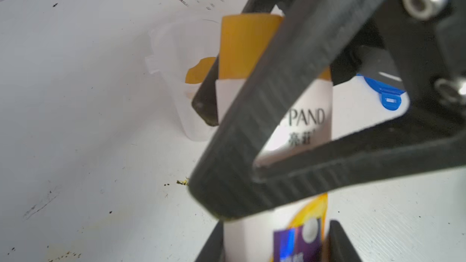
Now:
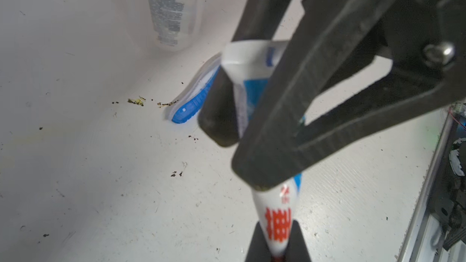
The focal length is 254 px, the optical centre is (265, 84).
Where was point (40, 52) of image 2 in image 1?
[110, 144]
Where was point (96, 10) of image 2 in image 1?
[151, 102]
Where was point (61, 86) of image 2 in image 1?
[125, 172]
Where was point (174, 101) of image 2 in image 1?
hidden
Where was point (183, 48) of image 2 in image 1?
hidden
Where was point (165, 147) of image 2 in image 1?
[207, 224]
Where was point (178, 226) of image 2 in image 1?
out of view
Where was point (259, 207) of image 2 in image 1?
moved
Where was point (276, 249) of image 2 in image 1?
moved
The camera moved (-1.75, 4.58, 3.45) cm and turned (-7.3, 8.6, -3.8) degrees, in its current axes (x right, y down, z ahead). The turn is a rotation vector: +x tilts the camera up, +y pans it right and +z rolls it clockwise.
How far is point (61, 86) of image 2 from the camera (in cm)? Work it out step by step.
In image 1: (125, 172)
Lens distortion: small, but non-square pixels can throw off triangulation
Estimated depth: about 23.9 cm
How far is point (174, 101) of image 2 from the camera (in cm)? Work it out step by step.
In image 1: hidden, so can't triangulate
Estimated depth: about 26.9 cm
